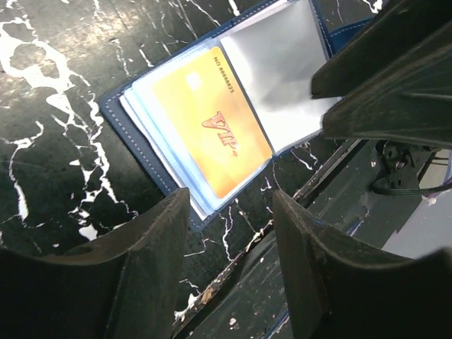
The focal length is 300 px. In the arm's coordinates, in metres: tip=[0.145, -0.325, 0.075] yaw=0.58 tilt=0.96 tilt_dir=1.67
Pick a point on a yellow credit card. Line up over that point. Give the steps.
Yellow credit card: at (201, 97)
Where the gripper would land: (187, 184)
Gap right in the picture ≈ 0.007 m
Gap up in the picture ≈ 0.055 m
Picture right, in the arm's axes = (cos(yaw), sin(yaw)) = (cos(0.58), sin(0.58)) = (0.836, 0.548)
Picture up, in the arm's axes = (-sin(yaw), cos(yaw)) = (-0.548, 0.836)
Move = gap right · picture right + gap up · picture up = 0.007 · (0.836, 0.548) + 0.055 · (-0.548, 0.836) = (-0.024, 0.050) m
Target = tip + move = (0.145, -0.325) + (-0.024, 0.050) = (0.121, -0.275) m
Length of the move = √((-0.024)² + 0.050²) = 0.055 m
Already lined up (within 0.02 m)? 0.055 ≥ 0.02, so no
